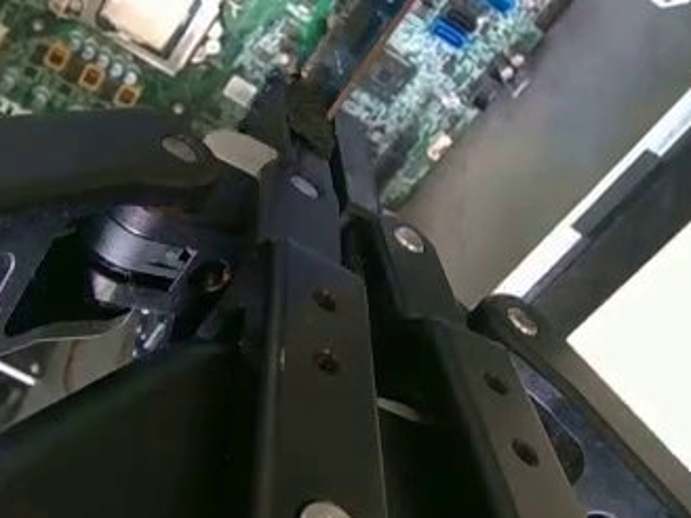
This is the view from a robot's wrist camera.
- What's the range from the camera to pixel [302, 493]? Reply in plain English.
- 2.7 inches, roughly.
- What's the range from the camera to pixel [274, 203]? Reply in plain English.
- 4.6 inches, roughly.
- What's the range from the camera to pixel [45, 297]? Reply in plain English.
- 3.9 inches, roughly.
- What's the range from the camera to pixel [285, 196]? Reply in plain English.
- 4.7 inches, roughly.
- What's the range from the camera to pixel [652, 340]? Reply in plain English.
- 19.8 inches, roughly.
